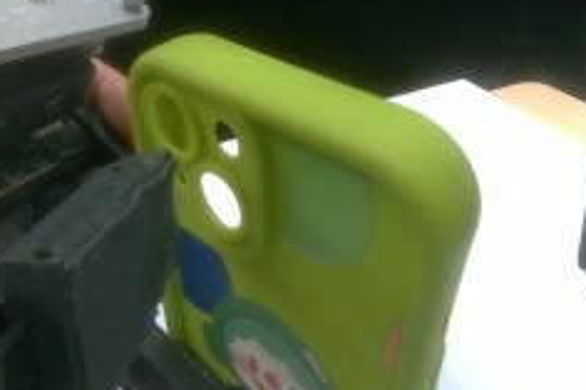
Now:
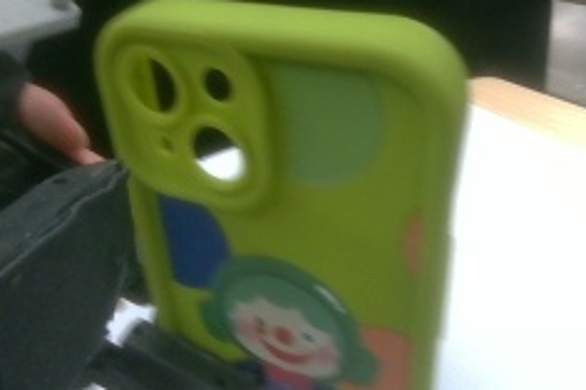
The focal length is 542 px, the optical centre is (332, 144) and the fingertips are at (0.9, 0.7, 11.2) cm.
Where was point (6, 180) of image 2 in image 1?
[65, 159]
